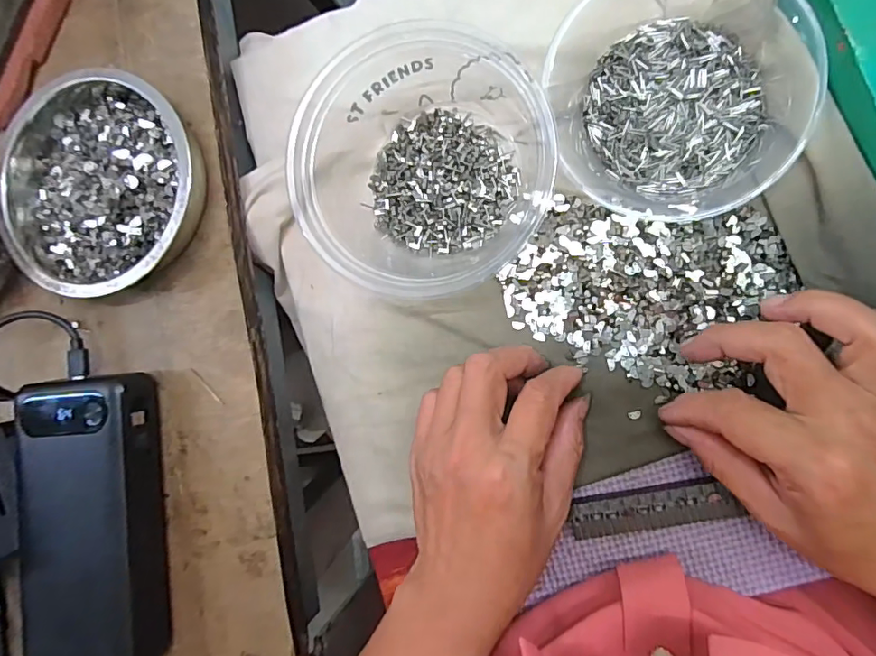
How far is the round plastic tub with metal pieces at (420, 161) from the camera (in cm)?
29.1
